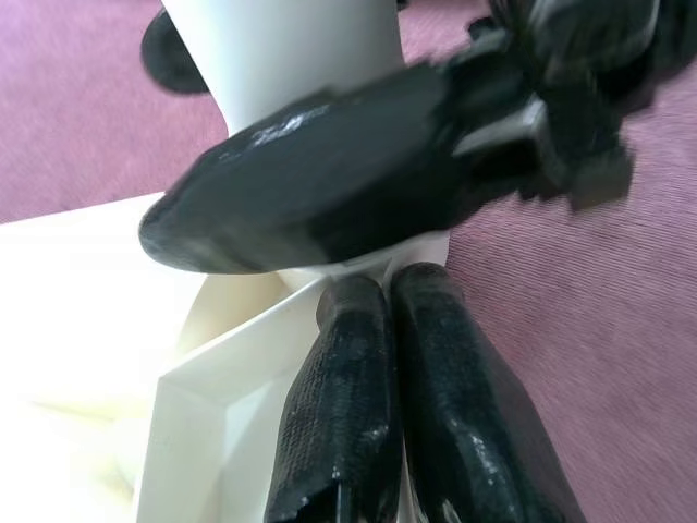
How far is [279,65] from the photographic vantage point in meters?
0.075

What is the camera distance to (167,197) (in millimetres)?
76

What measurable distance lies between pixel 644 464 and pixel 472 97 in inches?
4.28

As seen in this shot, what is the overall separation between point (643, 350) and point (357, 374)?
0.358 ft

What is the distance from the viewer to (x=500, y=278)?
5.82 inches

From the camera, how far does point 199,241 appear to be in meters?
0.075

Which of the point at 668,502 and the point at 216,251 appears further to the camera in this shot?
the point at 668,502

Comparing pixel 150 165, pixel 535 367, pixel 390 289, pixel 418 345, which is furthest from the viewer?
pixel 150 165

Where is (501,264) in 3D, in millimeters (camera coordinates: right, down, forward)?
(51, 1, 150)

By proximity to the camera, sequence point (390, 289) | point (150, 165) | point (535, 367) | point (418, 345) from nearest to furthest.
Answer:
1. point (418, 345)
2. point (390, 289)
3. point (535, 367)
4. point (150, 165)

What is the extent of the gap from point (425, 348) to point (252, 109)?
5.2cm

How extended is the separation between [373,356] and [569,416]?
0.088 metres

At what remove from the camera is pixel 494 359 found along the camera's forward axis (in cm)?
6.3

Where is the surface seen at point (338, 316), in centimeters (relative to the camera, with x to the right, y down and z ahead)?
(-0.2, 0.9, 7.3)

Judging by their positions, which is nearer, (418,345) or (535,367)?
(418,345)

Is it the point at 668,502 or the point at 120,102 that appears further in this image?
the point at 120,102

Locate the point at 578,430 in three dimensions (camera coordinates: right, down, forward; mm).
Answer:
(62, 47, 121)

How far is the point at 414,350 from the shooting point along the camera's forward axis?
6.6cm

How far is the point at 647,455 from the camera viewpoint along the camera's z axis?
115 millimetres

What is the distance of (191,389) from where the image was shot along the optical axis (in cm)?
11.3

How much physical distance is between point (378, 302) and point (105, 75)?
23.4cm

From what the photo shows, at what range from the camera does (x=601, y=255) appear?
0.144 meters
